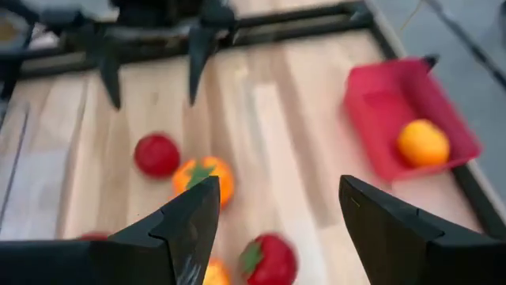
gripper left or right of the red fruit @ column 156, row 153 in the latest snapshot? Right
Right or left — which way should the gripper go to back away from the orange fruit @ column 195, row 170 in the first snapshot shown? Right
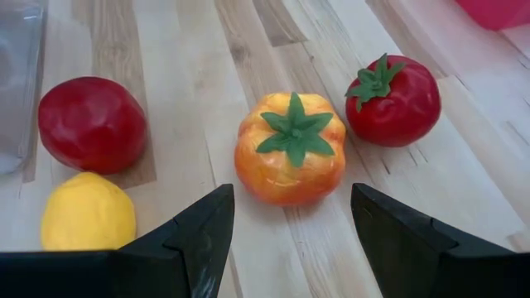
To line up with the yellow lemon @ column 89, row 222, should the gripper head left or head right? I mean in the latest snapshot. Left
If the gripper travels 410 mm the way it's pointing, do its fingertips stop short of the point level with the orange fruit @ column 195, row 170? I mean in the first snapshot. No
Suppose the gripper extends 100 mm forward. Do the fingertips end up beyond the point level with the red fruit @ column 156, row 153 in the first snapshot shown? No
